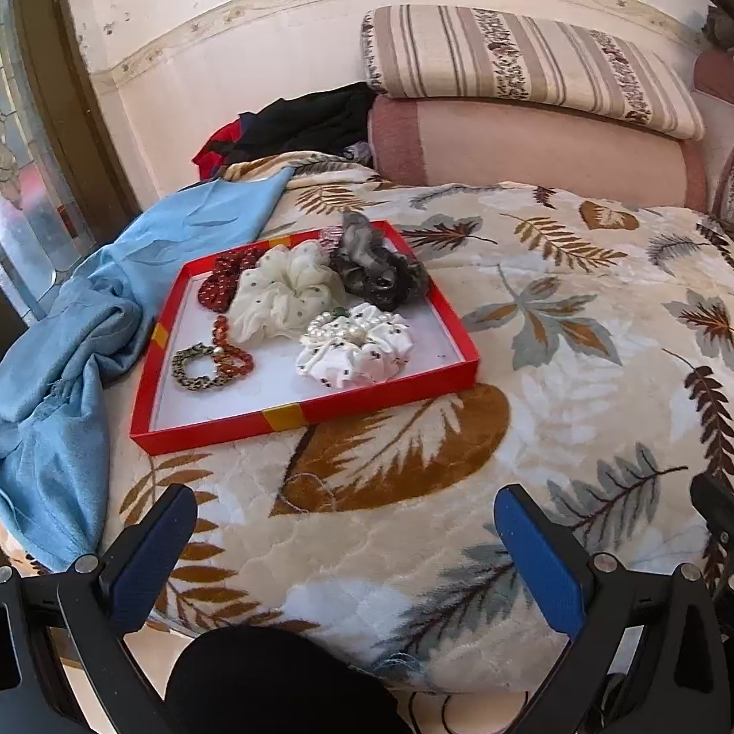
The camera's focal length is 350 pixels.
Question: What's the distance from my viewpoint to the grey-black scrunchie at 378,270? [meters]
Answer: approx. 0.280 meters

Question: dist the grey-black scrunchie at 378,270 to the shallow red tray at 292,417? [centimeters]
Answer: approx. 13.8 centimeters

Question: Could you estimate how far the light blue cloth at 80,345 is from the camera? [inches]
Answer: approx. 10.9 inches

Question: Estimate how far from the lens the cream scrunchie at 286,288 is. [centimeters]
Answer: approx. 30.8 centimeters

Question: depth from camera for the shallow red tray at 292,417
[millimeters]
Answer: approx. 237 millimeters

